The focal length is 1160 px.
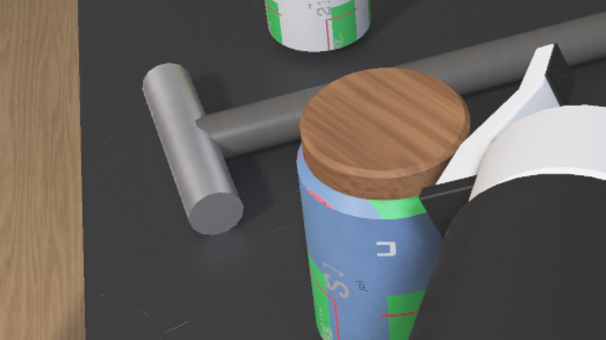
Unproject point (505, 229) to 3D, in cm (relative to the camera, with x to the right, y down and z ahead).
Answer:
(4.8, 1.4, 27.3)

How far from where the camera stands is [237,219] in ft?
1.861

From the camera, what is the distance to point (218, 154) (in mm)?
580

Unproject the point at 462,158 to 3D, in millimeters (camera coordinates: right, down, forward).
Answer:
(50, -4, 361)

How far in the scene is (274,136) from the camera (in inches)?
23.54

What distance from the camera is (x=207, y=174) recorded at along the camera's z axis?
562 millimetres

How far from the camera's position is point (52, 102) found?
1761mm

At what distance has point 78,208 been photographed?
1583mm

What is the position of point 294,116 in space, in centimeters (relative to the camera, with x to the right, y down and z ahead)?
(-0.4, -2.7, 59.8)

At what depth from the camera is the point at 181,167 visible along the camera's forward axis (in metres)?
0.573

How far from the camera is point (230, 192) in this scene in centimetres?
55.6

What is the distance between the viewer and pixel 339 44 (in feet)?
2.173
